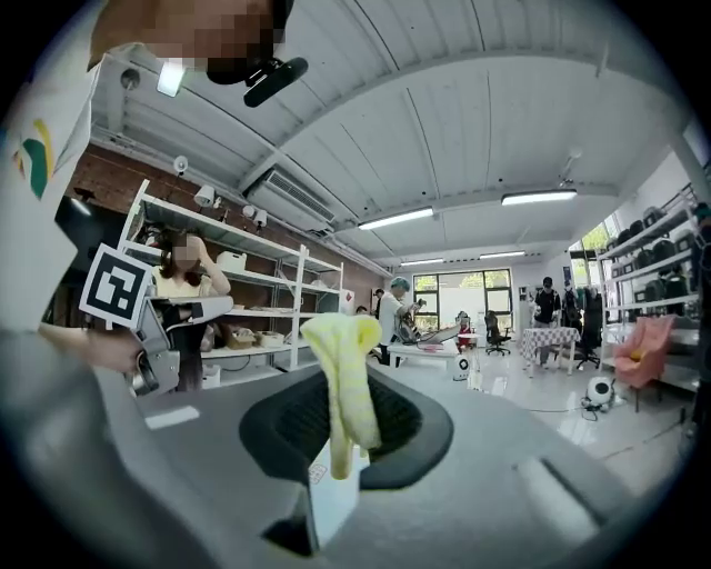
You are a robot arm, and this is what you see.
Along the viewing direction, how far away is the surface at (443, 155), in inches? 60.8 in.
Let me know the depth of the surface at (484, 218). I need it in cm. 255.1 cm.
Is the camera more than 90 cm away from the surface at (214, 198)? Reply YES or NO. YES.
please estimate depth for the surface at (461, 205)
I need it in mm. 2112 mm.
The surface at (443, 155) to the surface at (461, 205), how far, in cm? 87.0 cm.
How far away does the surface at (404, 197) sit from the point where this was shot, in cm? 242.8 cm.
